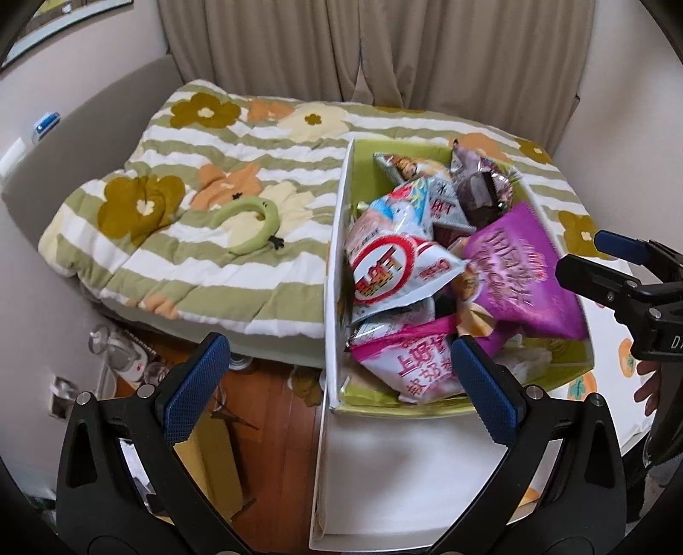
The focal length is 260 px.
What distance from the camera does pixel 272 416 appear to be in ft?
2.77

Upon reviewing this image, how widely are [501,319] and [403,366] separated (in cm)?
8.9

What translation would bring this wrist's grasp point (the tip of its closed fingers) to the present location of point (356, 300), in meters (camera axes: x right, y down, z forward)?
(0.014, -0.003, 0.094)

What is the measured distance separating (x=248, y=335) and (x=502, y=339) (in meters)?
0.48

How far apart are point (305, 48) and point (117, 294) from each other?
1303 mm

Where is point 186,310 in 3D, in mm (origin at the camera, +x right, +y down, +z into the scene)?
(-338, 101, 500)

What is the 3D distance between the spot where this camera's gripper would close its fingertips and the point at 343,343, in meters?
0.08

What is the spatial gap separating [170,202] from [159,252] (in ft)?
0.53

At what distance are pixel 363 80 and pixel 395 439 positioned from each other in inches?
53.57

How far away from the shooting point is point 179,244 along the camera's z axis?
588 millimetres

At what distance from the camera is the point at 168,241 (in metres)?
0.58

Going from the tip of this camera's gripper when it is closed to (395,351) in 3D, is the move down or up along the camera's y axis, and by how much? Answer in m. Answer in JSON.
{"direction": "down", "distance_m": 0.040}

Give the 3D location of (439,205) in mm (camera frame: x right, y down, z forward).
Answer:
(110, -65, 275)

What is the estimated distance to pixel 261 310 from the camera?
0.50 m

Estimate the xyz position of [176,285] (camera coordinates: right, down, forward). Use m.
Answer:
(-0.377, 0.049, 0.519)

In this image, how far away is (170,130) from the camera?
72.7 cm

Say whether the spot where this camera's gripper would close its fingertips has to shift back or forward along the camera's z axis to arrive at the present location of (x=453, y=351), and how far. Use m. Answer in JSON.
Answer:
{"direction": "back", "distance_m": 0.021}

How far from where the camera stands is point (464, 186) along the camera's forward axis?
26.2 cm

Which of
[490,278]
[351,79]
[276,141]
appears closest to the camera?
[490,278]

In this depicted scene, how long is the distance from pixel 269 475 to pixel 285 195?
96.8cm

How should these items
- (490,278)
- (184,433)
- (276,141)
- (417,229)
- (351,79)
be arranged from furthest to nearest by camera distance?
(351,79) → (276,141) → (417,229) → (490,278) → (184,433)

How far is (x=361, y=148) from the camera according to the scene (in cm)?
31.2

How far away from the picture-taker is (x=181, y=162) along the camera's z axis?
68.1 cm

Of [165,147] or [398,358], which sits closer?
[398,358]

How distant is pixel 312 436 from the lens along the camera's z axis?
0.81 m

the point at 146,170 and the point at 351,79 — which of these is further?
the point at 351,79

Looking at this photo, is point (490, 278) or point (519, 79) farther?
point (519, 79)
